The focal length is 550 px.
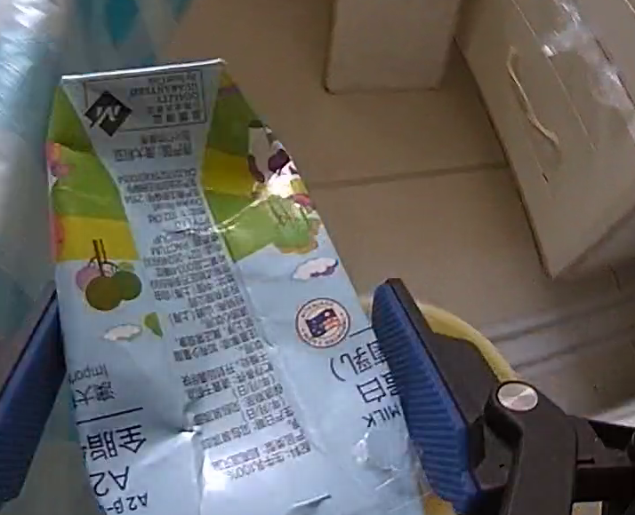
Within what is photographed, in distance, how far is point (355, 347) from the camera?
0.11 metres

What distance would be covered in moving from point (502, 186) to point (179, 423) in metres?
0.69

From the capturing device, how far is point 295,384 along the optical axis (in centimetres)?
10.2

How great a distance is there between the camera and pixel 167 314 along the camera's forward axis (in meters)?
0.10

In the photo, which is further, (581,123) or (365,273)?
(365,273)

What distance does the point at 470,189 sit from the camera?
2.312ft

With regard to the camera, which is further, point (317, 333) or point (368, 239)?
point (368, 239)

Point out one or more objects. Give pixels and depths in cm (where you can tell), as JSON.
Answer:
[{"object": "pale yellow bin", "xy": [470, 341]}, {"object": "flattened milk carton", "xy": [199, 307], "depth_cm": 10.7}]

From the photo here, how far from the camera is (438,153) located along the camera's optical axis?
723 mm

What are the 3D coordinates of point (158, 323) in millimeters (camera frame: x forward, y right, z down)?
(104, -31, 14)

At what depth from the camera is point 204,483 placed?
0.09m

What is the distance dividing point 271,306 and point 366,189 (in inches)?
23.31

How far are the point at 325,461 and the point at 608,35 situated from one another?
458 millimetres

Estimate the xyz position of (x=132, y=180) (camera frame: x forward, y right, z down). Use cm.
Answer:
(11.4, -4.0, -1.6)

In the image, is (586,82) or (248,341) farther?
(586,82)

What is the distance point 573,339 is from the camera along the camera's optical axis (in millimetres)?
637

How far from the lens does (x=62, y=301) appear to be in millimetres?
100

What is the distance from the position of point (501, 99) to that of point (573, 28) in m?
0.18
